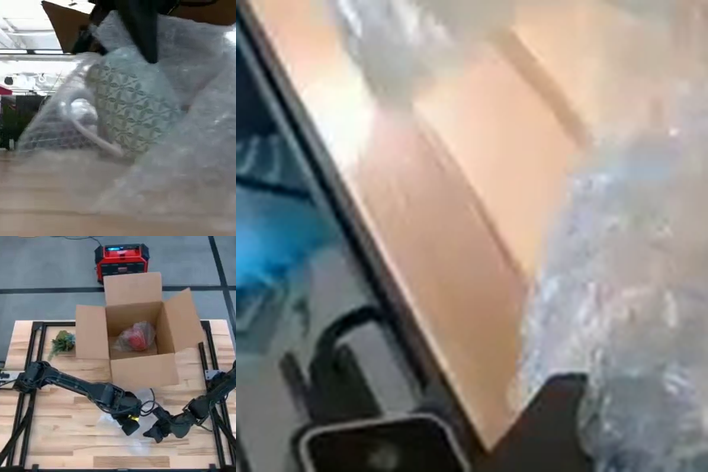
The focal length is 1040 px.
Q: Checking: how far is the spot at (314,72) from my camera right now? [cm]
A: About 39.8 cm from the camera.
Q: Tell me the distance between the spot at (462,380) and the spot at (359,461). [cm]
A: roughly 4.2 cm
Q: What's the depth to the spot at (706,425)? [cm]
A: Its depth is about 8.6 cm.
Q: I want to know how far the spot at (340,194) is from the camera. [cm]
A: That's 37.6 cm.
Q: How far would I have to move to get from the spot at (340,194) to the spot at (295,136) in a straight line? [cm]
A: Roughly 5.0 cm.
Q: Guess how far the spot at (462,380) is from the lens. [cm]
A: Approximately 30.1 cm.
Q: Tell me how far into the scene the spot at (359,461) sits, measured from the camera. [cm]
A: The depth is 27.3 cm.
